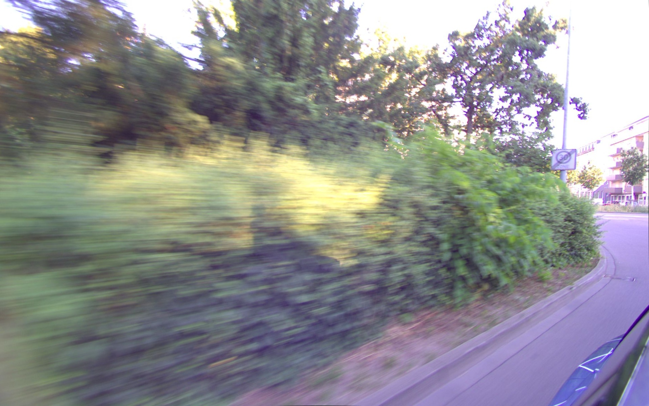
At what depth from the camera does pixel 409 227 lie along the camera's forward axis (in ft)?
12.2

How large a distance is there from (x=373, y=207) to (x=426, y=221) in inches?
38.0

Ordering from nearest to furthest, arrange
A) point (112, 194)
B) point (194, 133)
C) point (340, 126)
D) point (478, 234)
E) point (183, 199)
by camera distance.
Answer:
point (112, 194) → point (183, 199) → point (478, 234) → point (194, 133) → point (340, 126)

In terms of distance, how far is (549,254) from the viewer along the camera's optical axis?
277 inches

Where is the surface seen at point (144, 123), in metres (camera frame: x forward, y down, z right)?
(5.42, -1.17, -2.83)

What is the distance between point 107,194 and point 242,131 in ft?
16.2

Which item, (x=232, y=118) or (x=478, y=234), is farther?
(x=232, y=118)

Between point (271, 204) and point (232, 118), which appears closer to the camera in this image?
point (271, 204)

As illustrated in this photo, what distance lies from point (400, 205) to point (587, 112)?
1386 cm

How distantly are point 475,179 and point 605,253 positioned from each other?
7025mm

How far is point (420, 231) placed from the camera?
3.85 meters

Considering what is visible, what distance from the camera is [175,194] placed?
6.92 ft

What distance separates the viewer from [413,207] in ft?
12.4

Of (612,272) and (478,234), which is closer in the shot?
(478,234)

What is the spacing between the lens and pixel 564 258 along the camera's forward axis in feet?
24.0

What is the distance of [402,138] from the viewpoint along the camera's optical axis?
16.3 ft

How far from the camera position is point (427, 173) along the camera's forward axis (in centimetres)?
412

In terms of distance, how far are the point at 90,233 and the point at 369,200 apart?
7.51 ft

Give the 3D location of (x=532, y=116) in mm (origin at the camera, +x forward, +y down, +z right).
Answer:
(14356, -3400, 9084)

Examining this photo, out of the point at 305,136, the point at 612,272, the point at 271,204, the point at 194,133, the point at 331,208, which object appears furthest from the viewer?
the point at 612,272

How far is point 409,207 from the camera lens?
3.71 meters

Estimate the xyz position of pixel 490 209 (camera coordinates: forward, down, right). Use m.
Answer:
(4.58, 0.14, 2.33)

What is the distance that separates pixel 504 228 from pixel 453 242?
0.64 meters
